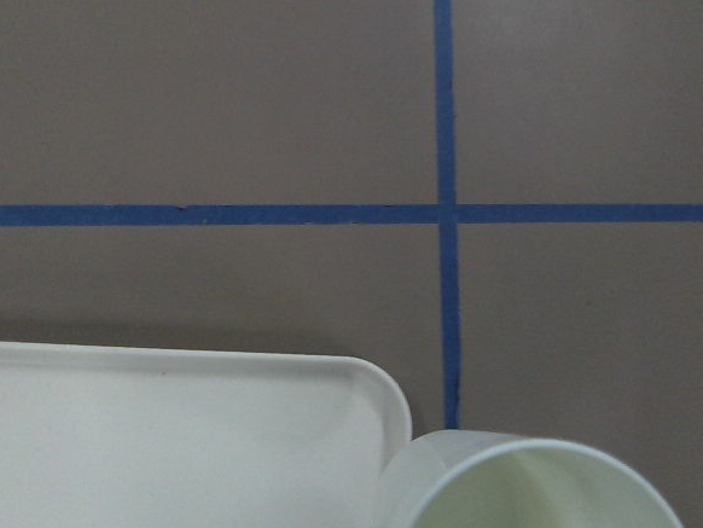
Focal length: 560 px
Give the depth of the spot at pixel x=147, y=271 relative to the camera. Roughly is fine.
about 0.26 m
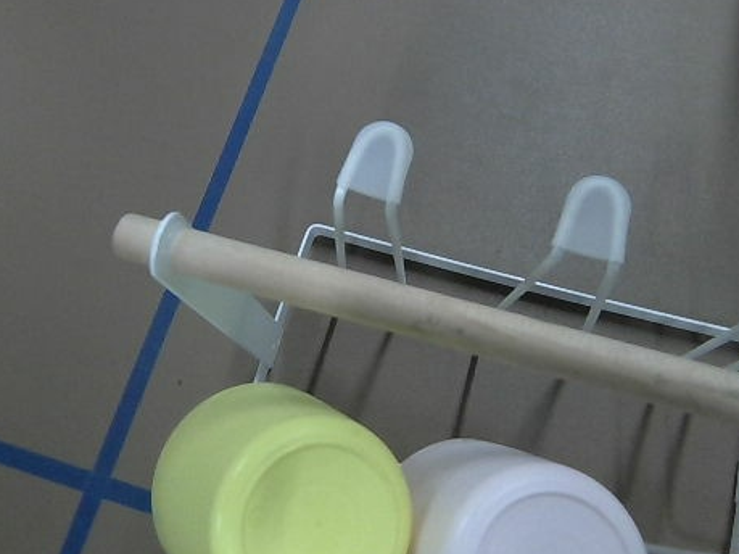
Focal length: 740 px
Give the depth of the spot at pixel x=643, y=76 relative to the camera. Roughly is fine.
about 0.40 m
